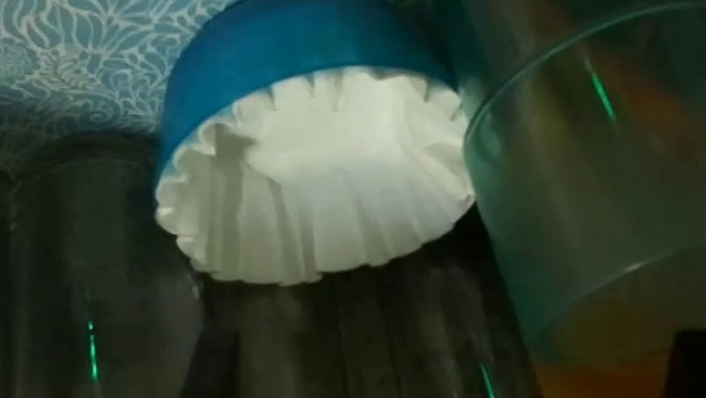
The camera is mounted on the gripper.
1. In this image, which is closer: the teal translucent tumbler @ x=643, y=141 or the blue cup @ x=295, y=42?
teal translucent tumbler
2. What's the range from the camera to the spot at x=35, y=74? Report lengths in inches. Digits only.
10.7
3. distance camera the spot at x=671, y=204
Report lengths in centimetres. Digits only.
18.8
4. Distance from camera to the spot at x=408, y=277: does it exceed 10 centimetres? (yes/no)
Yes
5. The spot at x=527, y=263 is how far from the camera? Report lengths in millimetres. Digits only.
209
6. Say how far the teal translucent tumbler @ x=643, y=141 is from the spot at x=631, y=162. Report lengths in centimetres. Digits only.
0.6
